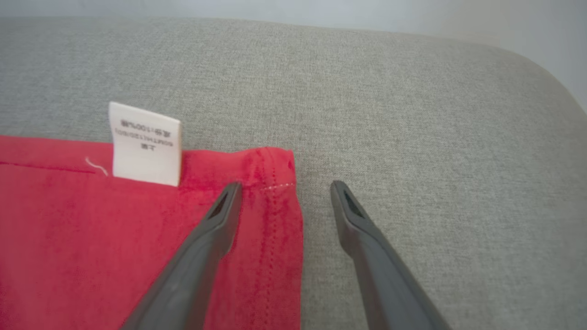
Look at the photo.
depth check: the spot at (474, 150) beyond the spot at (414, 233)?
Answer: yes
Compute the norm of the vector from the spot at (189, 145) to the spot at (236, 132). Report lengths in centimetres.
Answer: 2.5 centimeters
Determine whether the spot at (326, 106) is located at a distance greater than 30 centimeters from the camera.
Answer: no
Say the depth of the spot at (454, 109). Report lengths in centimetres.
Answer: 14.3 centimeters
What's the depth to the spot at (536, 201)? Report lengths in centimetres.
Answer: 11.2 centimeters
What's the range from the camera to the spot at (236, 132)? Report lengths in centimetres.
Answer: 12.1 centimeters
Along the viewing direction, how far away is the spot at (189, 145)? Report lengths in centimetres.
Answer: 11.6 centimeters
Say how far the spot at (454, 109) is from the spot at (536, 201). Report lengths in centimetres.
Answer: 6.9 centimeters
